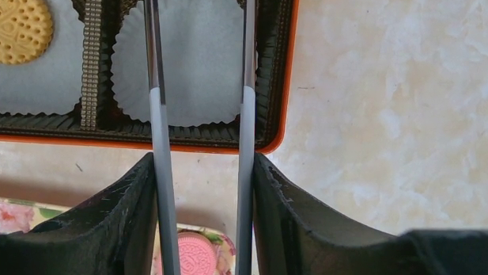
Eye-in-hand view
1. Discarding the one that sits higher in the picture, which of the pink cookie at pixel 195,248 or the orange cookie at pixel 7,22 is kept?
the pink cookie
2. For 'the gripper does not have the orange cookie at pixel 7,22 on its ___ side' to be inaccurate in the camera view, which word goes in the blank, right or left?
left
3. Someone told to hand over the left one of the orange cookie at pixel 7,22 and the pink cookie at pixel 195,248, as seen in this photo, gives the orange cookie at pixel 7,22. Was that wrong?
no
